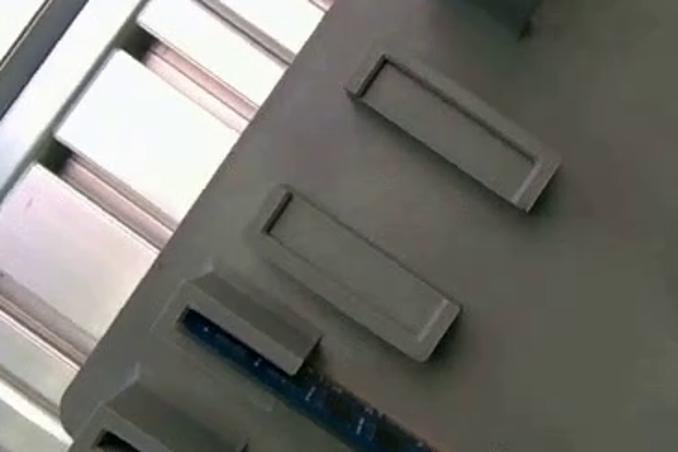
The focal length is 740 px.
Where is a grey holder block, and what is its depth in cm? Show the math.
Pixel: (421, 100)
Edges: (365, 63), (545, 184)
Apparent size = sqrt((545 - 365)**2 + (184 - 63)**2) = 217 px
Real size ~ 5.6 cm
Depth = focal length * real size / apparent size = 740 * 5.6 / 217 = 19.1 cm
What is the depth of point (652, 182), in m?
0.201
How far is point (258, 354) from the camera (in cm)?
18.0
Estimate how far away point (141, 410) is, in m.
0.185
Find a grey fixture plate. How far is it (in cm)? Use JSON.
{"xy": [602, 295], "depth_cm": 20.1}
